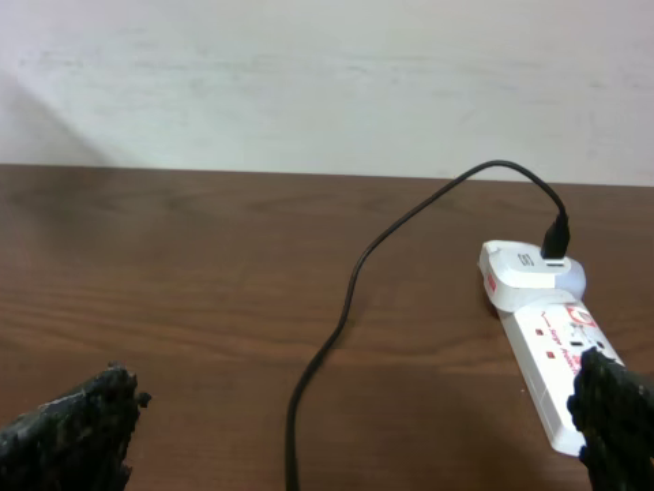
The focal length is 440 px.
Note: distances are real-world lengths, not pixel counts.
### What's the straight distance from the spot at pixel 55,452 over to the spot at pixel 48,270? Round it.
0.41 metres

### What's the straight distance from the spot at pixel 345,74 over to the spot at pixel 117,439? Round it.
0.52 metres

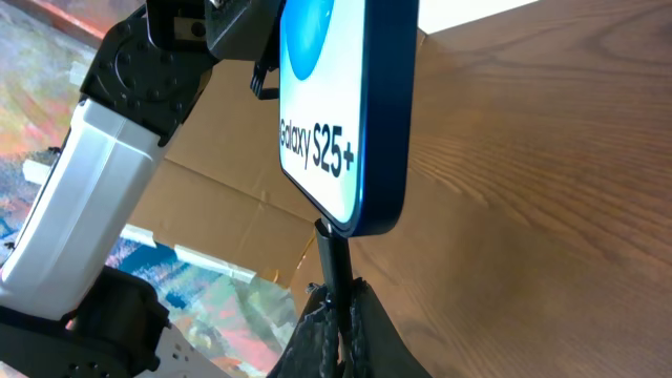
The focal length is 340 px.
### What's the straight distance from the spot at pixel 463,330 over to the spot at pixel 433,127? Round it.
0.40 metres

### What's the straight distance from the spot at pixel 121,333 over to the spot at pixel 216,153? Round it.
0.64 metres

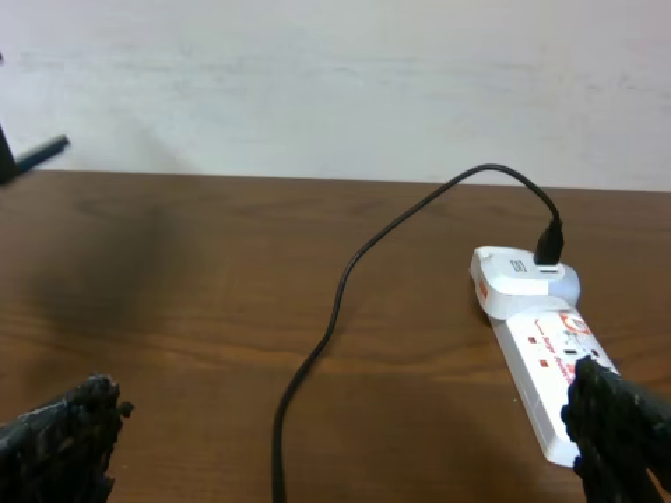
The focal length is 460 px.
### What's the straight distance from the spot at pixel 280,152 over to the spot at pixel 442,74? Round it.
0.22 metres

### What's the straight distance from the spot at pixel 336,273 over to the spot at pixel 125,151? Round it.
0.37 metres

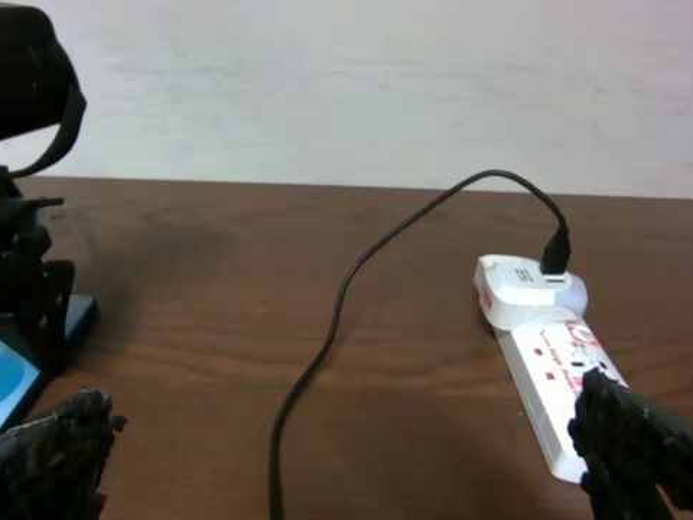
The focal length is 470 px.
### What's the straight distance from the spot at pixel 9,462 over to the spot at pixel 566,254? Round it.
0.34 metres

### What's the straight distance from the spot at pixel 672,227 over to the spot at pixel 514,96? Round it.
0.23 metres

